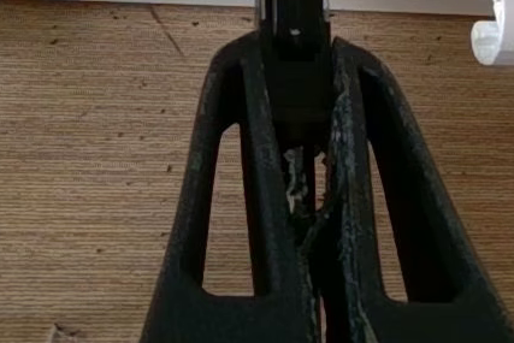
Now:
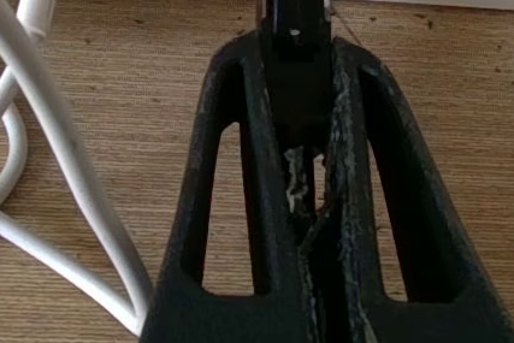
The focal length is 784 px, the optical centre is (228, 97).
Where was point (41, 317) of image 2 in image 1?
out of view
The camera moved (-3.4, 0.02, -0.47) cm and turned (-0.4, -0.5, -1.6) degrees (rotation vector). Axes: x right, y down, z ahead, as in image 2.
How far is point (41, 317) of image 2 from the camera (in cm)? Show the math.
In image 1: out of view, so can't triangulate
Estimated depth ≈ 12.1 cm
